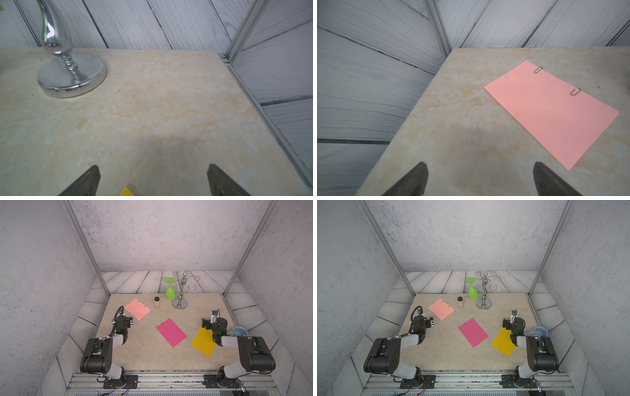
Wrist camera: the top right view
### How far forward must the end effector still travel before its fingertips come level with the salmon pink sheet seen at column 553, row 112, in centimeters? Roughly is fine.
Along where the gripper points, the separation between its tips and the salmon pink sheet seen at column 553, row 112 is 11 cm.

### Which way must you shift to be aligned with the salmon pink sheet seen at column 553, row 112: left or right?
Relative to the gripper, the salmon pink sheet seen at column 553, row 112 is on the right.

